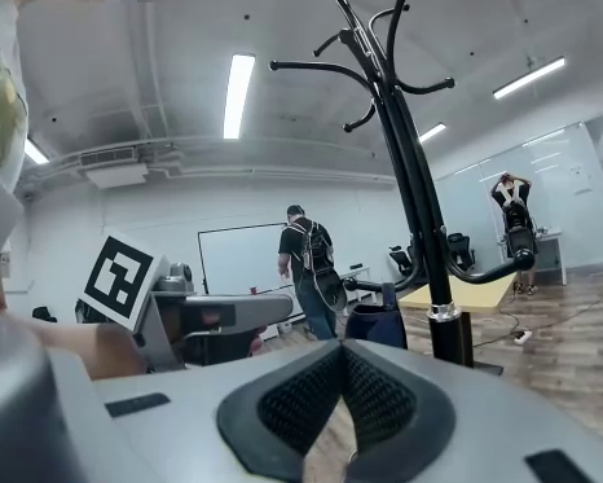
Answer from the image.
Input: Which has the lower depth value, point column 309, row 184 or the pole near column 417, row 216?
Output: the pole near column 417, row 216
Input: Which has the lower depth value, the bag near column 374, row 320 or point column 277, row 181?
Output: the bag near column 374, row 320
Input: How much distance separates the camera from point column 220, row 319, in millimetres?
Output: 158 mm
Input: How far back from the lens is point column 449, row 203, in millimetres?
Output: 3440 mm
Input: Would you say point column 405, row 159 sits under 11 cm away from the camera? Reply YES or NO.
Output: NO
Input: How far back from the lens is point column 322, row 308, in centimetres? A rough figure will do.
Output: 199 cm
